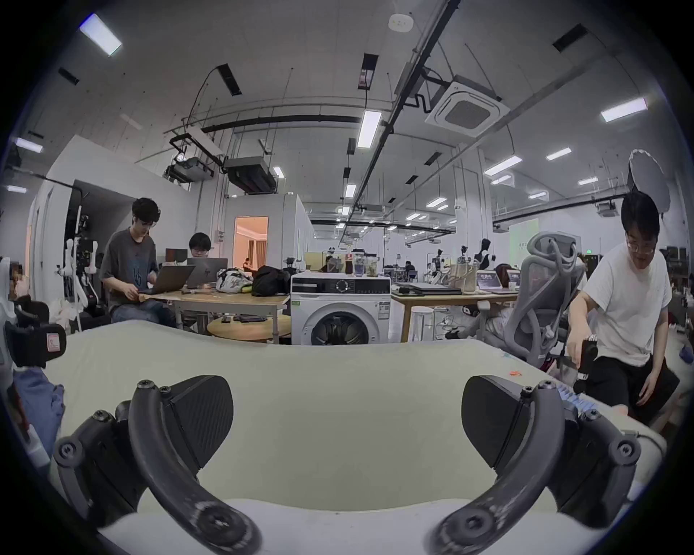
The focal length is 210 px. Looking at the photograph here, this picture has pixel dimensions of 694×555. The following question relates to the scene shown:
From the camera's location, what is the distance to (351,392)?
504mm

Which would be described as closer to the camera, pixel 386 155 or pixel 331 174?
pixel 386 155

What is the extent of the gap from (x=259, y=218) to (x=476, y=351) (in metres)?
6.400

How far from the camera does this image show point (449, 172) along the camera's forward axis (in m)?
6.169

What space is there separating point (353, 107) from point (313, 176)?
5.129 meters

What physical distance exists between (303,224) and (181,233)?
414.1cm

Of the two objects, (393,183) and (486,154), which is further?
(393,183)

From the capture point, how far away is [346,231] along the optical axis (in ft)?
26.001

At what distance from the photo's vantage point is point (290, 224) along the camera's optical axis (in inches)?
233.42

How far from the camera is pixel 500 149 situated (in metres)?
4.541

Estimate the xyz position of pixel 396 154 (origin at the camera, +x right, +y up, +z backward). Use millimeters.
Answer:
(1811, 4528, -6530)

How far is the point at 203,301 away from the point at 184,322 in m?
0.622

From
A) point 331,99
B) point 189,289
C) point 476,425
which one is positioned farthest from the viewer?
point 331,99

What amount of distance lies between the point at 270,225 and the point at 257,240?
89.1cm

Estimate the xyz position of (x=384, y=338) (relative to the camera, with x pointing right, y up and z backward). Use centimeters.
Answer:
(23.0, -37.2, -121.1)

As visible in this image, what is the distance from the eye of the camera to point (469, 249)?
17.934ft

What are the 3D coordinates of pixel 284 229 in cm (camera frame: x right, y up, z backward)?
(-187.1, 144.5, -589.5)

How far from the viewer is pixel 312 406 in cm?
43.3

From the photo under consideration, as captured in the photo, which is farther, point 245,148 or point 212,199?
point 245,148

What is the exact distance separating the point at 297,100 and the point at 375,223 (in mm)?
5589

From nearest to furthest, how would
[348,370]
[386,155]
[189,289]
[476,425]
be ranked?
[476,425] → [348,370] → [189,289] → [386,155]

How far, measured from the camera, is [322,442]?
0.314 meters

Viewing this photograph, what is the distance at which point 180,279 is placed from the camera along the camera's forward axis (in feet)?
3.452
